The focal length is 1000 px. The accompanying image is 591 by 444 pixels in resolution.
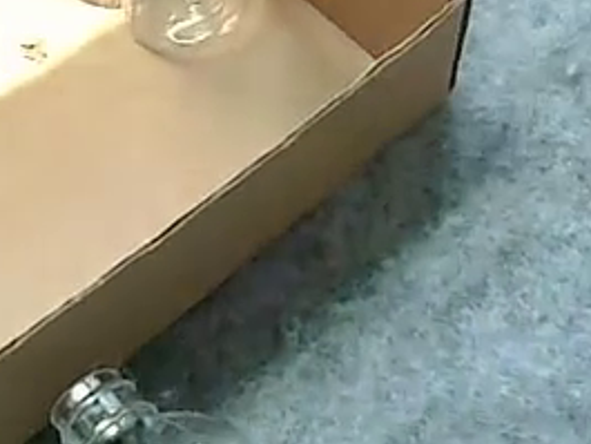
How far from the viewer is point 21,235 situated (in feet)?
0.81

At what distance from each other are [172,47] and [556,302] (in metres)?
0.12

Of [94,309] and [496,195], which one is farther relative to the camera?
[496,195]

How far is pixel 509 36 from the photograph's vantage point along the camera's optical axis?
0.27 m

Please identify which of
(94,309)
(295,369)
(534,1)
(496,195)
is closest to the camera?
(94,309)

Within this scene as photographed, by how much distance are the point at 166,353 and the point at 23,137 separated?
0.249ft

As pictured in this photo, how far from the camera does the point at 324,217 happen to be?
0.813 feet

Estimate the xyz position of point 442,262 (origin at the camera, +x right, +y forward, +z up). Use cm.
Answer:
(3.4, 24.0, -1.0)

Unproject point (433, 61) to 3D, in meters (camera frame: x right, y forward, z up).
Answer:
(0.031, 0.239, 0.036)

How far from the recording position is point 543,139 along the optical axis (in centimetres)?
25.7

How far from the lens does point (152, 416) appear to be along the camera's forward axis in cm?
20.2

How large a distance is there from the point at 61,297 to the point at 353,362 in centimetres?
7.2

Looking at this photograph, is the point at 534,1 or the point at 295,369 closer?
the point at 295,369

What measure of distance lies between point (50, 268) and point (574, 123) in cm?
13.3

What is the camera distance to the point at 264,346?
0.756 feet

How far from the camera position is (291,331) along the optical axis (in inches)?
9.15

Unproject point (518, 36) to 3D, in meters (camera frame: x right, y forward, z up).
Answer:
(0.057, 0.274, 0.047)

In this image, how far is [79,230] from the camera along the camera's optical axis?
0.25 meters

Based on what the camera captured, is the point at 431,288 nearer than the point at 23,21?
Yes

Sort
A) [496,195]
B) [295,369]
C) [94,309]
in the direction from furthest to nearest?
[496,195] → [295,369] → [94,309]

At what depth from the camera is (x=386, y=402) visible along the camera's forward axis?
0.22 m
